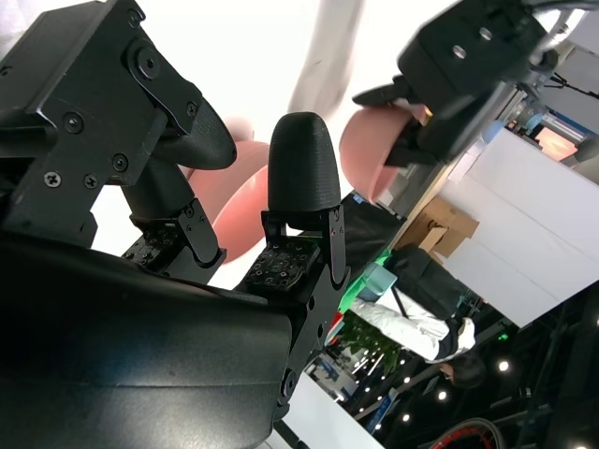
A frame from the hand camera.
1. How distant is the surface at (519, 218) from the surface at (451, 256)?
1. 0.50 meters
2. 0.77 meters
1.
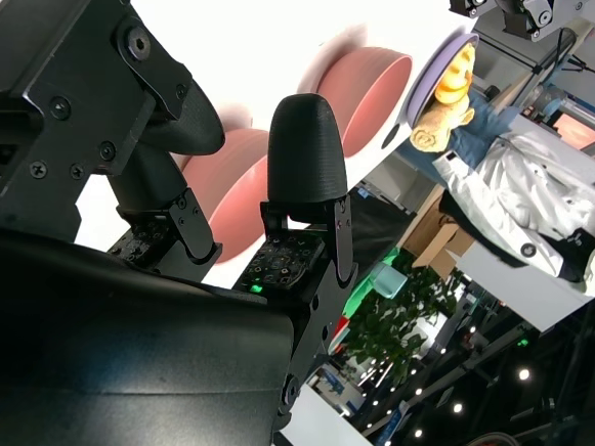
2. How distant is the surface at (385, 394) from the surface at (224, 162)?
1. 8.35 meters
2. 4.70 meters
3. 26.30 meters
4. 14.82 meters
2.
